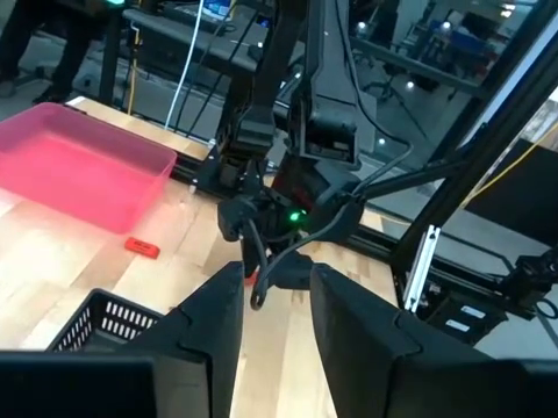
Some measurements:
[request] The black basket at pixel (109,319): left or right of the hand?
[reply] The black basket at pixel (109,319)? left.
[request] Would the jaws have to travel up or down in the wrist-cam image to be aimed directly at the black basket at pixel (109,319)?
[reply] Shift down, then it points at the black basket at pixel (109,319).
[request] Compute the distance along the gripper's forward axis from the finger tips to the black basket at pixel (109,319).
[reply] Still 260 mm.
